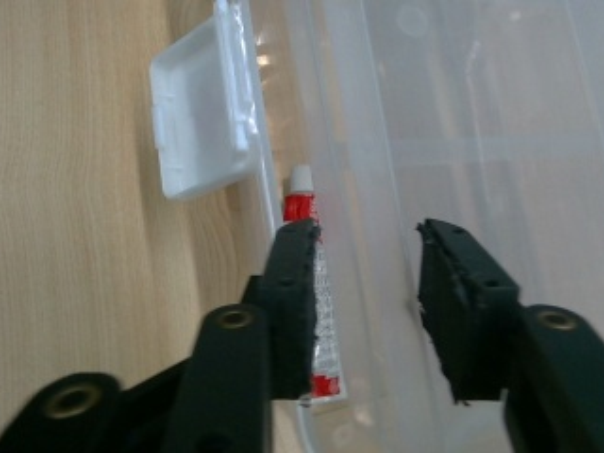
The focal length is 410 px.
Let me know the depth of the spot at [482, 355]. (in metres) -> 0.075 metres.
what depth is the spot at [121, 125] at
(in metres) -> 0.237 metres.
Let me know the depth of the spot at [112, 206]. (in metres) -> 0.227 metres.
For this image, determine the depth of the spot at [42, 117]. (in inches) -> 9.0 inches.
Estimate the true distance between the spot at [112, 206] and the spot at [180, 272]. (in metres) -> 0.050 metres.
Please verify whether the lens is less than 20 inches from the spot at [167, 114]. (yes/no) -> Yes.
